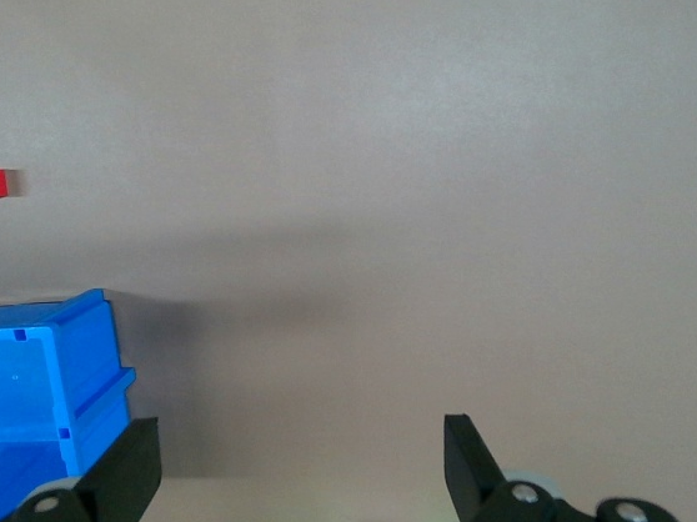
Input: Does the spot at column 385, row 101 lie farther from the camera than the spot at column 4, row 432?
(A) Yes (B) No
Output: (B)
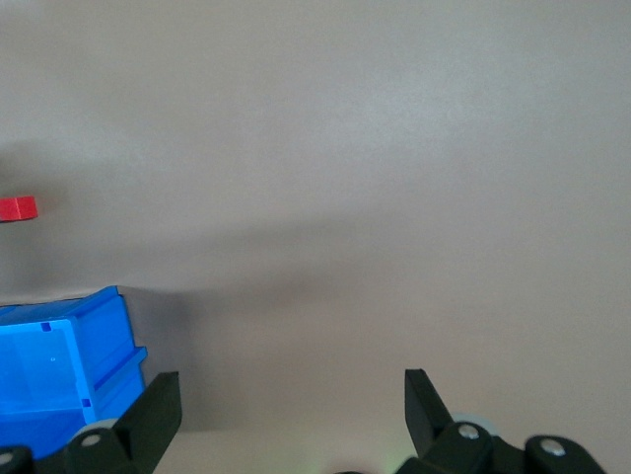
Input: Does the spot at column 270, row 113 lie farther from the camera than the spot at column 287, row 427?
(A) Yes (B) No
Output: (B)
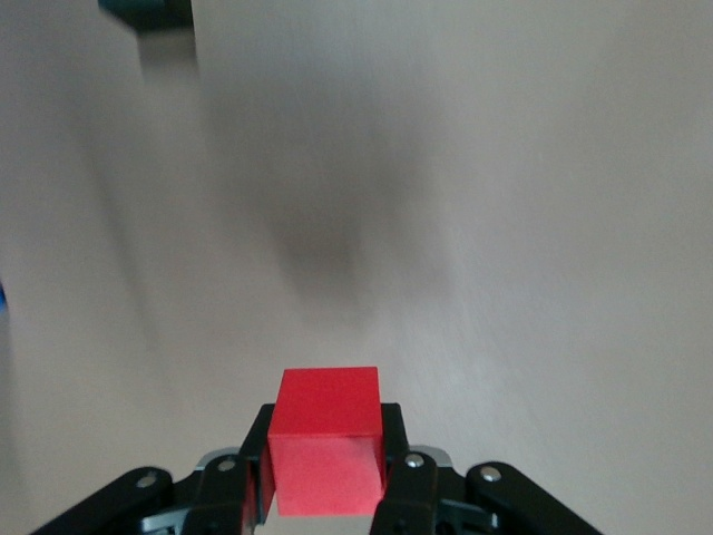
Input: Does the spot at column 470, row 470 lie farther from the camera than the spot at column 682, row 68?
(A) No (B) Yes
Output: (A)
